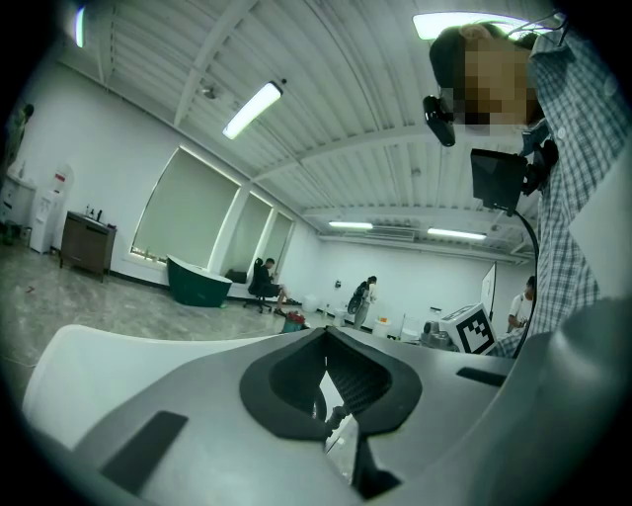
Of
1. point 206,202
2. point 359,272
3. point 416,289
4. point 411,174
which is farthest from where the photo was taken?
point 359,272

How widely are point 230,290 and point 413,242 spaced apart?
4.854 m

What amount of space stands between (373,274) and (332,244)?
176.6 centimetres

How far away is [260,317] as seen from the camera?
2.754 metres

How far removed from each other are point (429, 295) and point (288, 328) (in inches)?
143.86

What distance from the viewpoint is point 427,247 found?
11.450 ft

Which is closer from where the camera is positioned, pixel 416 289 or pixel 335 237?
pixel 416 289

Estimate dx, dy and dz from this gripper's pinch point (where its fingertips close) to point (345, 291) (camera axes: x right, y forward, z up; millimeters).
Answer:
(756, 4476, -1188)

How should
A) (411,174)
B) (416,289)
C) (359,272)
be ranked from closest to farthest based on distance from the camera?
(411,174) < (416,289) < (359,272)

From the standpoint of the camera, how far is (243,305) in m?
3.030

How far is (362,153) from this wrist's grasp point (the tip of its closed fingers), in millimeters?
2558

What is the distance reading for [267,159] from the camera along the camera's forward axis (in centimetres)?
263.6

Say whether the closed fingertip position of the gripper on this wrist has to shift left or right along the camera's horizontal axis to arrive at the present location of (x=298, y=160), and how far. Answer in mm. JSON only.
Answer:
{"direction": "left", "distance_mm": 379}

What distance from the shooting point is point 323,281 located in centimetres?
503.1

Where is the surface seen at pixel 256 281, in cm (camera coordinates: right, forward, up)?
(-148.6, 322.4, -67.4)

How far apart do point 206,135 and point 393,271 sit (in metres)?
5.554

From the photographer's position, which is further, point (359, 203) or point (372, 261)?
point (372, 261)

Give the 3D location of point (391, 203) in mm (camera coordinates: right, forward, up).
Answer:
(1570, 3047, 1088)

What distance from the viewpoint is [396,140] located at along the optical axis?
1.418 metres

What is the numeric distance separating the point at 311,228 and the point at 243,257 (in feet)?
7.987

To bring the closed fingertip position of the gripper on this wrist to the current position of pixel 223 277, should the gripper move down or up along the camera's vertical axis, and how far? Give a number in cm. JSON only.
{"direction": "down", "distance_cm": 49.5}

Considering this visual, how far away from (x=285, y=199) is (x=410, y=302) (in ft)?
14.488

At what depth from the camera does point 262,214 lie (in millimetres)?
3716

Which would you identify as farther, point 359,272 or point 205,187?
point 359,272

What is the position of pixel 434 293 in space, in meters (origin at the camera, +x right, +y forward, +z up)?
(3.054, 3.388, -1.115)

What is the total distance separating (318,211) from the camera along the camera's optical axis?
408.8 cm

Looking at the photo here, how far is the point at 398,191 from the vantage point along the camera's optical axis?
2.591 metres
